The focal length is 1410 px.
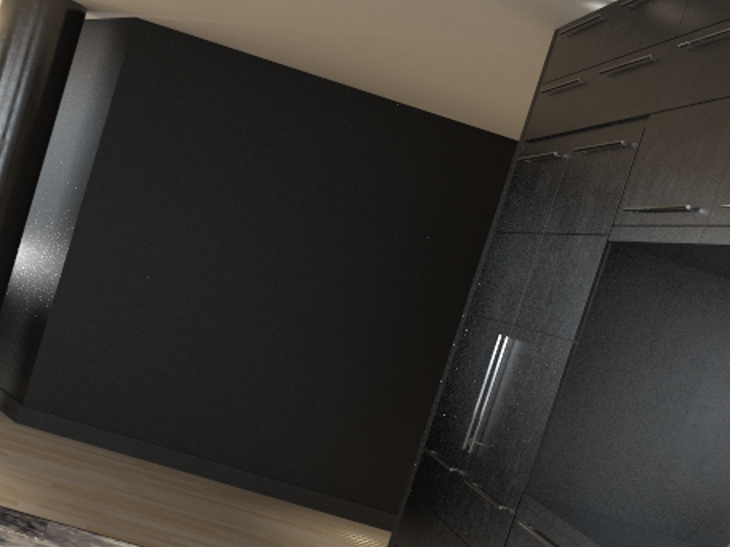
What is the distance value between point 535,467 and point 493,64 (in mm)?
3183

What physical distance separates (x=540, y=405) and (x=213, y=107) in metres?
5.15

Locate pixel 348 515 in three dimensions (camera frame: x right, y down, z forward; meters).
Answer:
(-0.11, 1.63, 9.44)

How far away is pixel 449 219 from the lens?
9.50m

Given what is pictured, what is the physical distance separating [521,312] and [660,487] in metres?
0.88

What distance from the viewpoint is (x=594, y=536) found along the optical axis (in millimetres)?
3864

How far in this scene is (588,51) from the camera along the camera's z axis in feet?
17.5

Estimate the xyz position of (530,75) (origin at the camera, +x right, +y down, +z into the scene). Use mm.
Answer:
(803, -960, 7193)

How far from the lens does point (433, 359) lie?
31.2ft

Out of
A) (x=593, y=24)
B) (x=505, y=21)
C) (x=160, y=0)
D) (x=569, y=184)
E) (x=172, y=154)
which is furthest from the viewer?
(x=172, y=154)

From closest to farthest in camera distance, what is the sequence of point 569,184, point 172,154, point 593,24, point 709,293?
point 709,293 → point 569,184 → point 593,24 → point 172,154

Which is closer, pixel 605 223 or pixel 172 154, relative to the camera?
pixel 605 223

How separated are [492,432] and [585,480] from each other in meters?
0.57

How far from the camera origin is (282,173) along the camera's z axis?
9314 mm

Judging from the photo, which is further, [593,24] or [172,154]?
[172,154]

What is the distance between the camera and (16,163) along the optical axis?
362 inches

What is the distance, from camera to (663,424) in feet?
14.7

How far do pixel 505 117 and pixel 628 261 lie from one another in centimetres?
440

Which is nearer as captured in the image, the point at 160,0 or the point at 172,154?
the point at 160,0

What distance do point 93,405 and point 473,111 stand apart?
3.06m

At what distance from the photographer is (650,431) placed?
4488 millimetres

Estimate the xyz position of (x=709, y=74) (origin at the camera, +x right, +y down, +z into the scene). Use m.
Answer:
(0.94, -0.54, 4.07)

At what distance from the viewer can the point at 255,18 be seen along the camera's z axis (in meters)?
7.89
